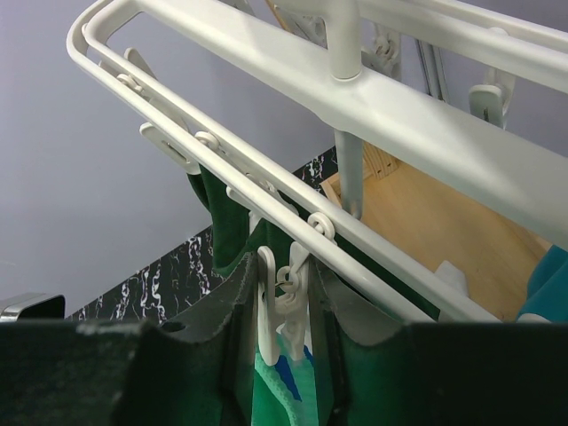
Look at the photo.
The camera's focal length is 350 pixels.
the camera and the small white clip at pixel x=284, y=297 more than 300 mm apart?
No.
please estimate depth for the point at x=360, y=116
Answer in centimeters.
13 cm.
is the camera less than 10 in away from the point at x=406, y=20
Yes.
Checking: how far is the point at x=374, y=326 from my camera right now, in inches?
3 in.
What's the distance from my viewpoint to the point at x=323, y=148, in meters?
0.78 m.
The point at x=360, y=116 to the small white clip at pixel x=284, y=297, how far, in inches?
3 in.
